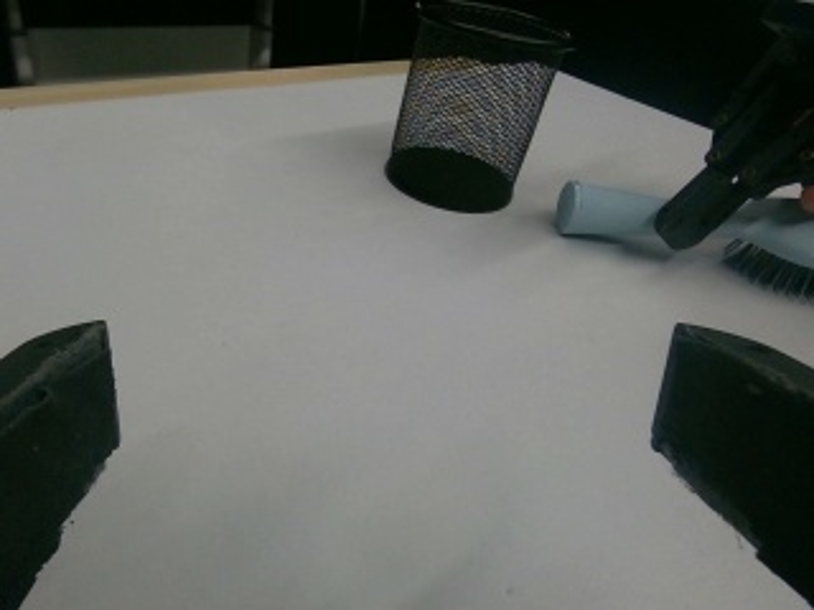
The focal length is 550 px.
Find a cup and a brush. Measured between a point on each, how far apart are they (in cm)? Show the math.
Cup: pixel (474, 110), depth ≈ 29.7 cm
Brush: pixel (611, 209), depth ≈ 31.1 cm
Offset in the image plane ≈ 9.6 cm
Depth offset = 31.1 − 29.7 = 1.4 cm
Straight-line distance = √(offset in the image plane² + depth offset²) = √(9.6² + 1.4²) = 9.7 cm
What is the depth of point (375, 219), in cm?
30.8
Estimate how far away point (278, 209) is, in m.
0.300
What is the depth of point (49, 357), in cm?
7.3
